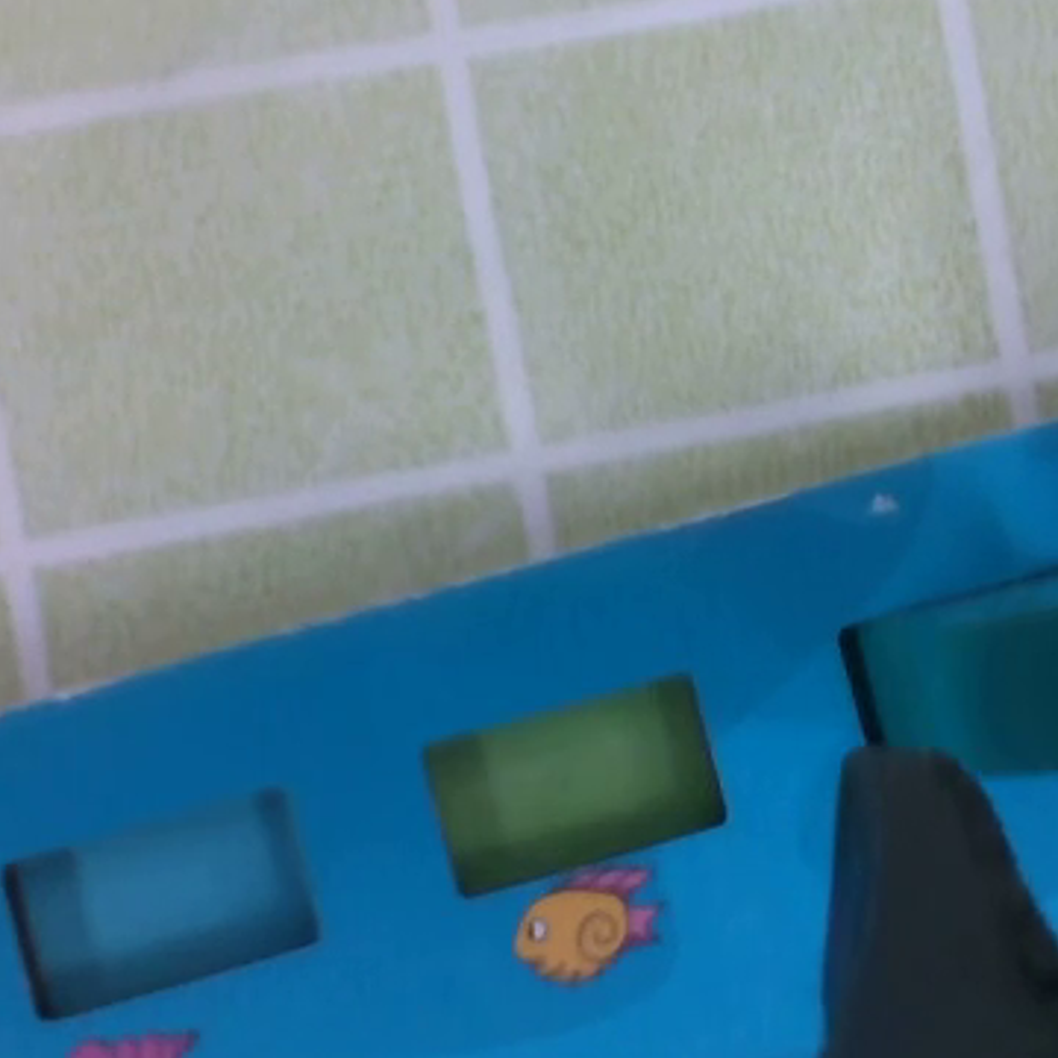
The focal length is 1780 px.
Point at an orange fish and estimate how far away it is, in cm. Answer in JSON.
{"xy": [574, 930], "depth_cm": 16.1}
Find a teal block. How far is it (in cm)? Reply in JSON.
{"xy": [985, 677], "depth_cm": 13.8}
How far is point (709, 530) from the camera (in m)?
0.16
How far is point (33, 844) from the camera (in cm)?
16.0
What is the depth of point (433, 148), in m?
0.17
